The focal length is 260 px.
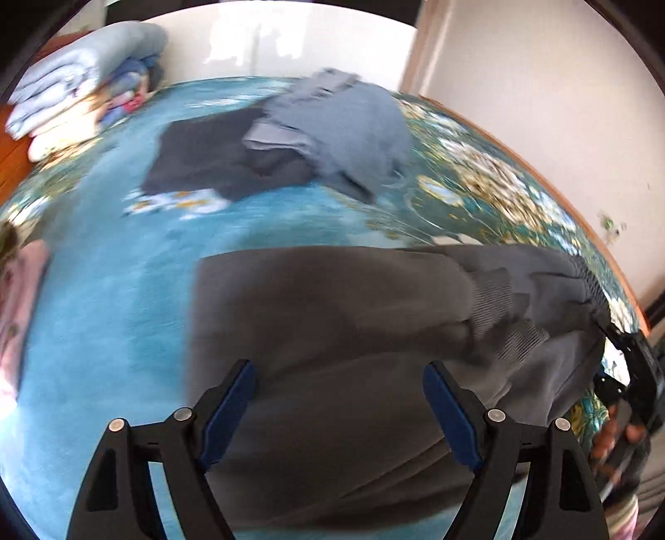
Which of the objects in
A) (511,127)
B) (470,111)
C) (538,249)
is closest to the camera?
(538,249)

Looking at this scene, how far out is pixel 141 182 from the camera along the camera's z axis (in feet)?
0.95

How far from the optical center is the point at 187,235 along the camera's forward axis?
23.8cm

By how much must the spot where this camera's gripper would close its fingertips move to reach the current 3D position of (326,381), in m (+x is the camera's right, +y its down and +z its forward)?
(-0.006, 0.015, 0.007)

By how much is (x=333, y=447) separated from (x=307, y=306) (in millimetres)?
86

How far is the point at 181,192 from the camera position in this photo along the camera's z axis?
0.930 feet

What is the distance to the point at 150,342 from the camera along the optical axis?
164 mm

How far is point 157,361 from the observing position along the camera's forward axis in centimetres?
15.7

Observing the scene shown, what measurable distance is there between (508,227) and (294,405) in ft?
1.47

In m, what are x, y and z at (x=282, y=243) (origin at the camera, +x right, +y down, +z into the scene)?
(-0.055, -0.049, 0.250)

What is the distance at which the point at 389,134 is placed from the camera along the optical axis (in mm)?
331

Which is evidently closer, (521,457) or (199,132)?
(521,457)

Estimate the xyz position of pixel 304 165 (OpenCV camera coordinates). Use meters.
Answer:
(-0.042, -0.169, 0.310)

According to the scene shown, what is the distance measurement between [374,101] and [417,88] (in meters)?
3.24

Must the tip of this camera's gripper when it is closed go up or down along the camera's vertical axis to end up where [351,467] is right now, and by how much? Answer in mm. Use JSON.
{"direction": "down", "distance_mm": 59}

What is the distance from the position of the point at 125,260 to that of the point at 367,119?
0.36 metres

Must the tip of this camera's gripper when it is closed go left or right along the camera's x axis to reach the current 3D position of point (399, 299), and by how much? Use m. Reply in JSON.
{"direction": "right", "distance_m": 0.042}

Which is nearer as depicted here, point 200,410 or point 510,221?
point 200,410

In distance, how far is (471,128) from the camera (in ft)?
2.92

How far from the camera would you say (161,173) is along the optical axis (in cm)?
26.4

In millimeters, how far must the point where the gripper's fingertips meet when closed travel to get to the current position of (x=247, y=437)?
67

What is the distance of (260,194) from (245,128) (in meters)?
0.15

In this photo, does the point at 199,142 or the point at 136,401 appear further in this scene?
the point at 199,142

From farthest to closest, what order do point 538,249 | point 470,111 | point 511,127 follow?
point 470,111, point 511,127, point 538,249

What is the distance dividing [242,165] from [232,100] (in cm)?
58.4

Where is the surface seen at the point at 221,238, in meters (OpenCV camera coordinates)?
(-0.120, -0.056, 0.242)

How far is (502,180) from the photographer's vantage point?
0.53m
